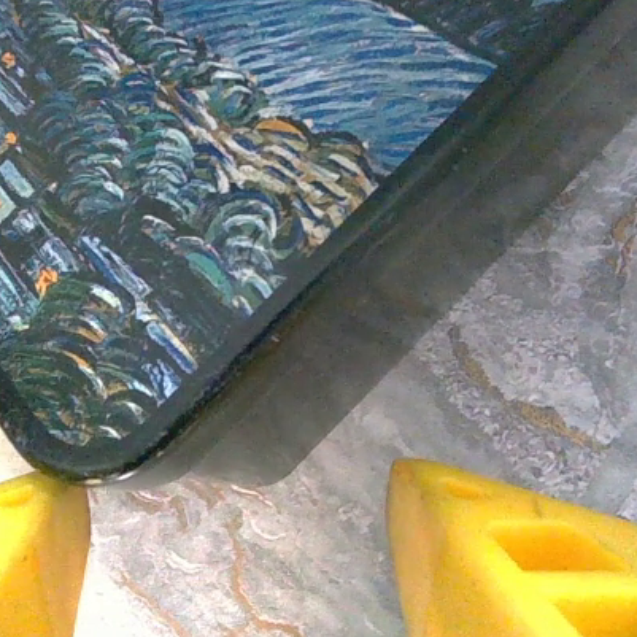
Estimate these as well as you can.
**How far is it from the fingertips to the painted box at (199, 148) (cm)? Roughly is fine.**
5cm.

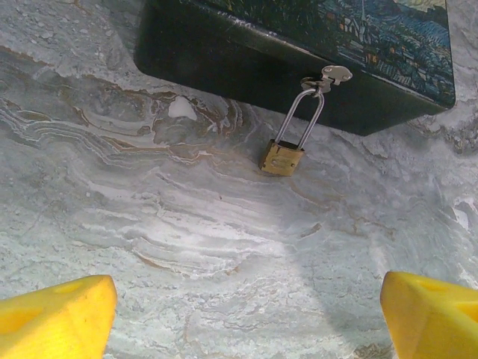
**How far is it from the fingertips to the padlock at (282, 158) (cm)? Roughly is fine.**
15cm.

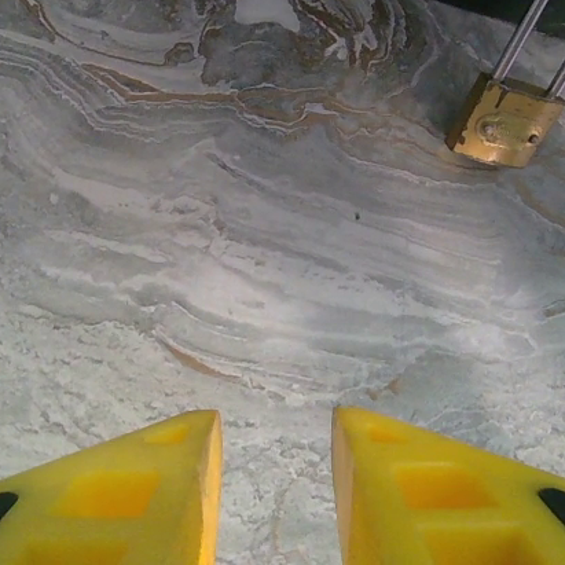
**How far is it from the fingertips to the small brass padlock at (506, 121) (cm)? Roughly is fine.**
13cm.

